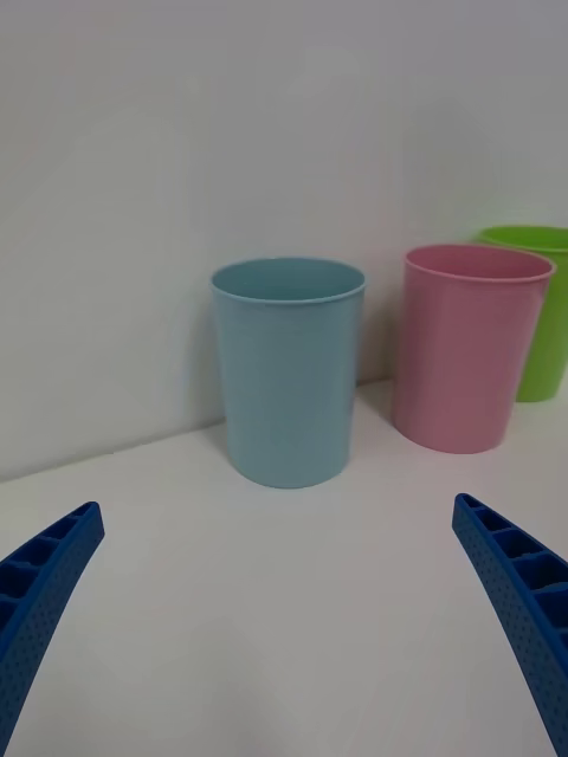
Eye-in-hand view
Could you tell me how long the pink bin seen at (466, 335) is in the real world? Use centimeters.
26.9 centimeters

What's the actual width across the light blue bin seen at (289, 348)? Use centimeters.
14.2 centimeters

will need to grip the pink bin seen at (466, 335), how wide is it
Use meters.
0.145 meters

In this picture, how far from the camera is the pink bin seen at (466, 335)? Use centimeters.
50.8 centimeters

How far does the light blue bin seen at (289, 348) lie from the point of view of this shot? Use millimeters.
440 millimeters

